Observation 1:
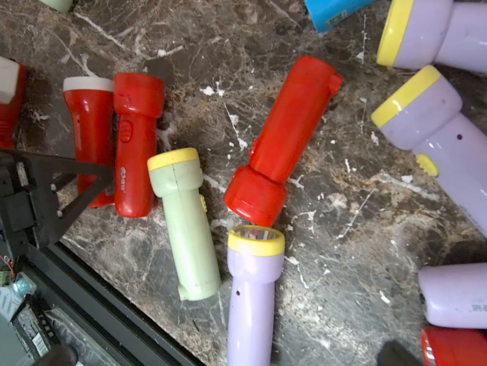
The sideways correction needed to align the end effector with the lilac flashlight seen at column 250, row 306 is 1.9cm right.
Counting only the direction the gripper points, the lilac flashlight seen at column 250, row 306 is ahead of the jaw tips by 11.4cm.
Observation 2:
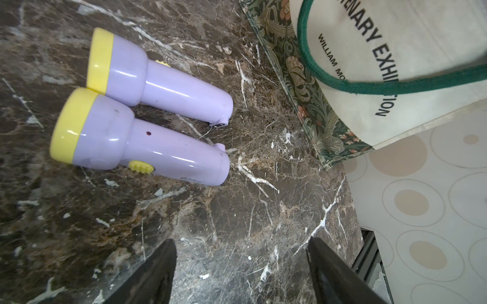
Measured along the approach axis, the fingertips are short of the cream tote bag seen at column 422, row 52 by 12.3cm.
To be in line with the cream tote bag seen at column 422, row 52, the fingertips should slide 17.3cm right.
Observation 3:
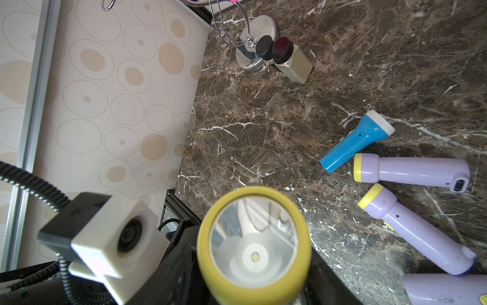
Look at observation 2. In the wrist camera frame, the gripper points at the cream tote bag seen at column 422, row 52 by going up.
